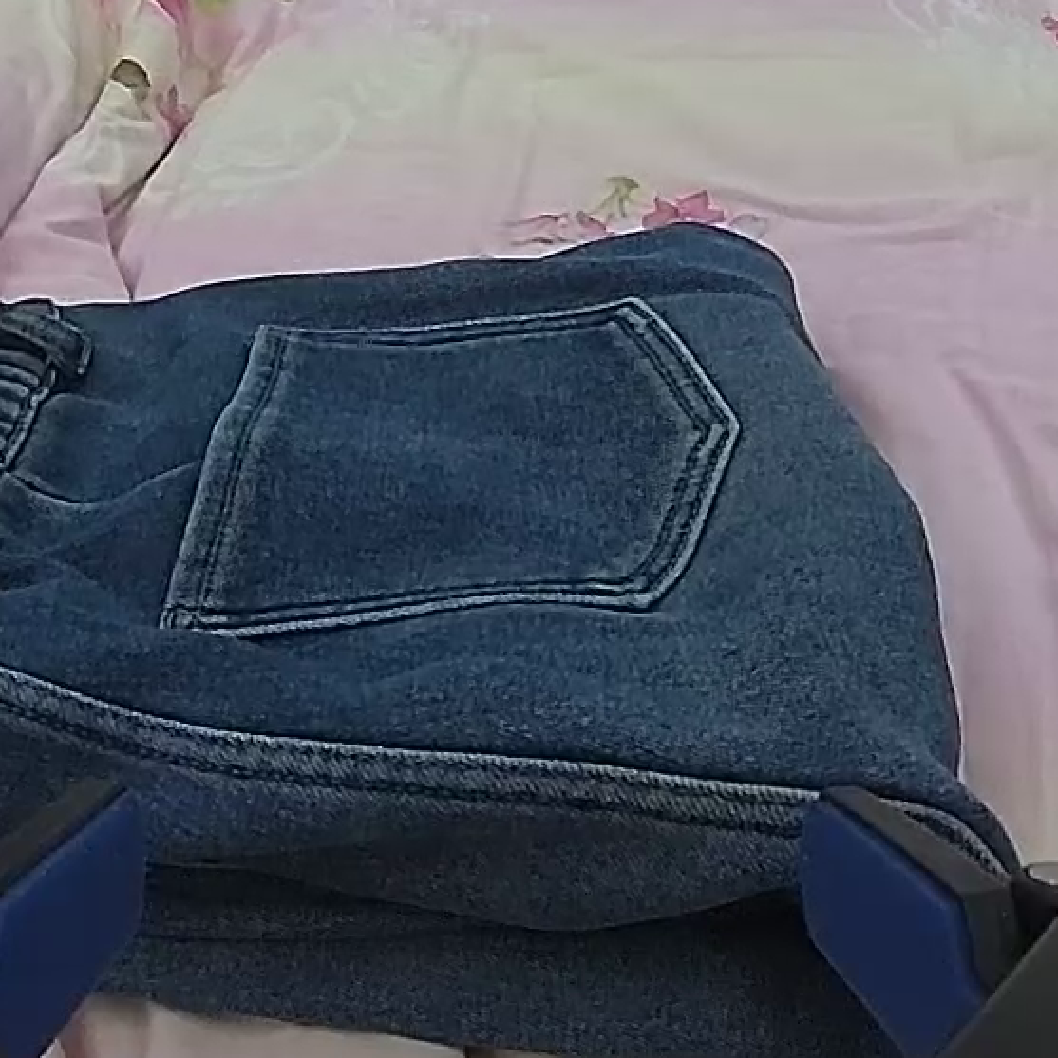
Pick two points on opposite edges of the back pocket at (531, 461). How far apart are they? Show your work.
Actual size ≈ 14.0 cm
Endpoints: (199, 483), (733, 448)
Size in the image = √((733 − 199)² + (483 − 448)²) = 535 px
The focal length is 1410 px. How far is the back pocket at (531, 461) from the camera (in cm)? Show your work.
Depth = focal length × actual size ÷ size in the image = 1410 × 14.0 ÷ 535 = 36.9 cm
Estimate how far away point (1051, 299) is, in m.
0.488
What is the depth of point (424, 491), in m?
0.363
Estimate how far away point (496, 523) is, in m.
0.356
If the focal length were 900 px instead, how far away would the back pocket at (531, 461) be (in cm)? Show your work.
Depth = focal length × actual size ÷ size in the image = 900 × 14.0 ÷ 535 = 23.6 cm
